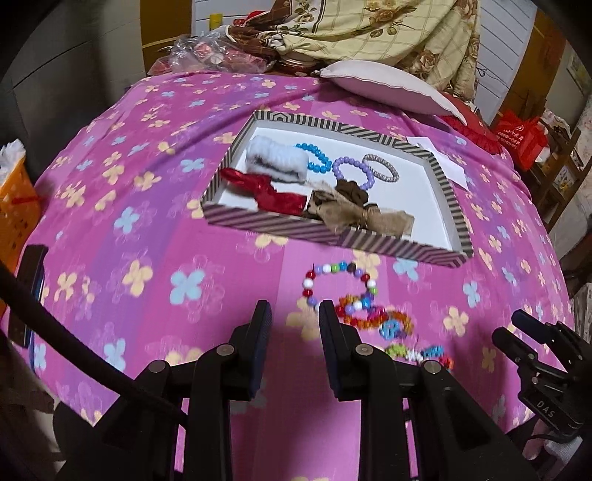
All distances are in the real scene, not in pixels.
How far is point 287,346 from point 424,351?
144 mm

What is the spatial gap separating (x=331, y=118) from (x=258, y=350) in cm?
47.3

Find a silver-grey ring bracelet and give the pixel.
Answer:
[381, 167]

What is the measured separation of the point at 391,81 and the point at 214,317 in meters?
0.600

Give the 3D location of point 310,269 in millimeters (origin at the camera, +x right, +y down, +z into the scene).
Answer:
(14, 21, 233)

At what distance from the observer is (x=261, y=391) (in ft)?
0.541

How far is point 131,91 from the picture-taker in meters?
0.427

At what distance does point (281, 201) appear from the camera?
0.763 ft

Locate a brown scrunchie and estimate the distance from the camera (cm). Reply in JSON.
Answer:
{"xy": [349, 189], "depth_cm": 27.1}

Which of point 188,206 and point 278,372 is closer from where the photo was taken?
point 278,372

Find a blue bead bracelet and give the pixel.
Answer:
(314, 157)

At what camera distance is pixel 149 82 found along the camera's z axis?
45.4 cm

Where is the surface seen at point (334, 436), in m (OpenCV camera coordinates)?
(0.033, 0.164, 0.148)

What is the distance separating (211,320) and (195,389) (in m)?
0.145

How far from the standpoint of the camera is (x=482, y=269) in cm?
25.3

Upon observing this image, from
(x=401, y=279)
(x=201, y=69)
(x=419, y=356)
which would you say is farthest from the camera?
(x=201, y=69)

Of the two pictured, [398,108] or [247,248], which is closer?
[247,248]

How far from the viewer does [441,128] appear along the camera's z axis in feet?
1.690

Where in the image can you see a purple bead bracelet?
(351,171)

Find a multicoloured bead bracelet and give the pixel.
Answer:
(338, 283)

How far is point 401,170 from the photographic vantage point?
0.350m

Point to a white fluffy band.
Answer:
[277, 163]

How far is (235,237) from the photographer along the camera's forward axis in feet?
0.793
